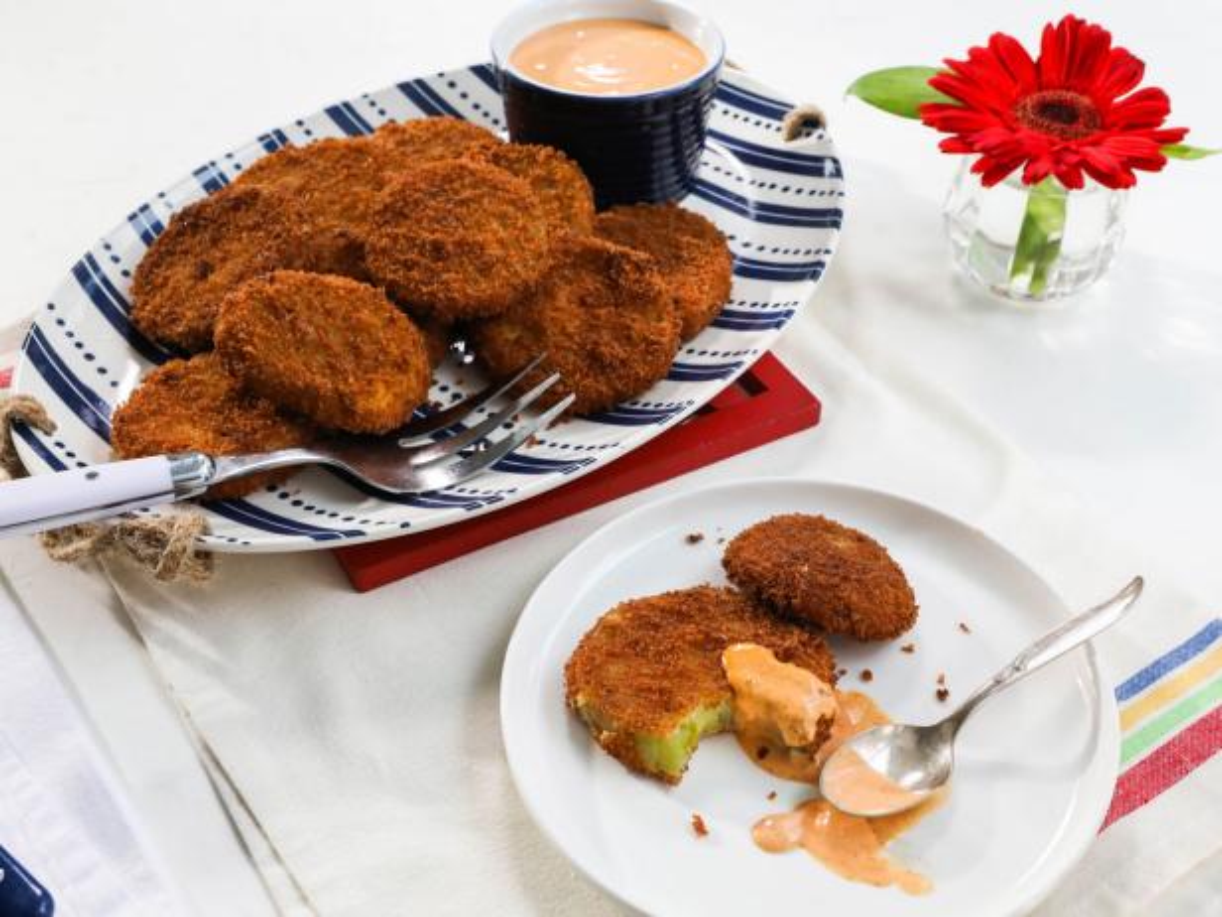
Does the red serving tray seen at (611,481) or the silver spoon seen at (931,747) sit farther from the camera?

The red serving tray.

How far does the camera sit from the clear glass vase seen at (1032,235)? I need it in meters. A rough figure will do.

0.90 m.

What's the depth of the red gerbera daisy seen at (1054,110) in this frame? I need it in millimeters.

879 mm.

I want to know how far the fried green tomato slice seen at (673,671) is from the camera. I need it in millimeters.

709 mm.

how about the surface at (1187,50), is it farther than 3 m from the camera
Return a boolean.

False

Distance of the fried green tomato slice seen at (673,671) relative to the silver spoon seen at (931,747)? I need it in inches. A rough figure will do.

4 in.

